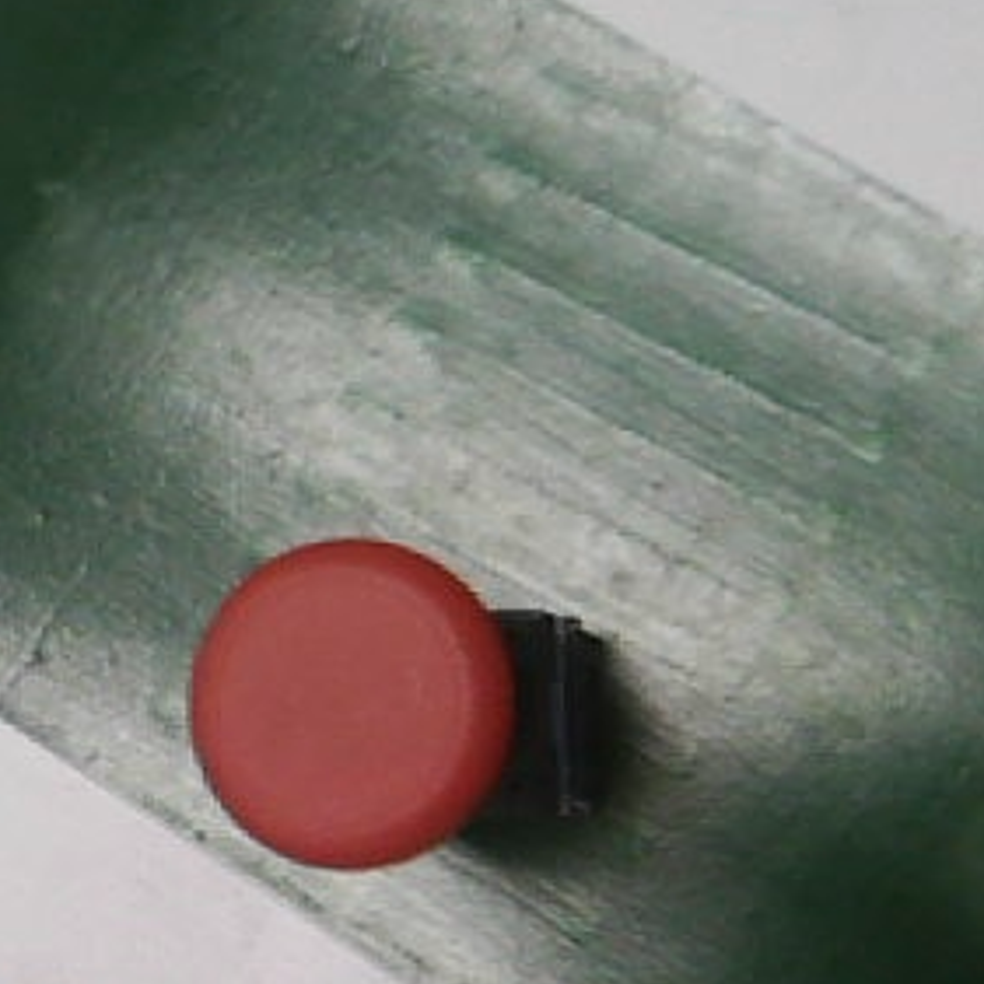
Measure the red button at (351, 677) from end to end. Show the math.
Real size ≈ 3.4 cm
Edge pixels: (351, 541), (351, 866)
Apparent size = 866 − 541 = 325 px
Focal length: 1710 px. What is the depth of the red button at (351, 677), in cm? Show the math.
Depth = focal length × real size / apparent size = 1710 × 3.4 / 325 = 17.9 cm
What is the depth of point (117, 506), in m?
0.255
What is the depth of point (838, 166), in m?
0.253
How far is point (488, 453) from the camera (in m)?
0.253
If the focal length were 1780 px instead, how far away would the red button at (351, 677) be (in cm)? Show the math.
Depth = focal length × real size / apparent size = 1780 × 3.4 / 325 = 18.6 cm
